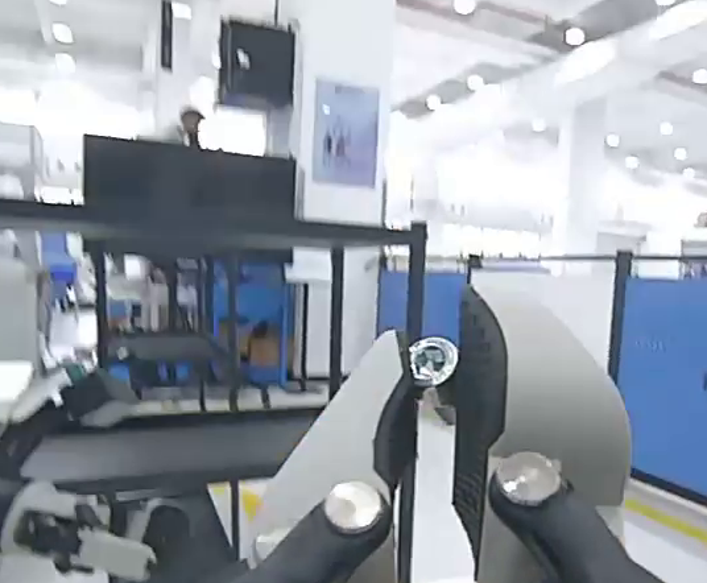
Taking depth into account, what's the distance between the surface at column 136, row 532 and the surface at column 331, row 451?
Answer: 16.4 in
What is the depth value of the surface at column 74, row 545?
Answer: 18.3 in
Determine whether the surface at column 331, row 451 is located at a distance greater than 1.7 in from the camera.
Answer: Yes
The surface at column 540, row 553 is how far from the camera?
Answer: 3.1 in
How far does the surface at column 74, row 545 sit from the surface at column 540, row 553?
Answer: 18.3 in
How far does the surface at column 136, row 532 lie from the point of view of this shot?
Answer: 18.2 in
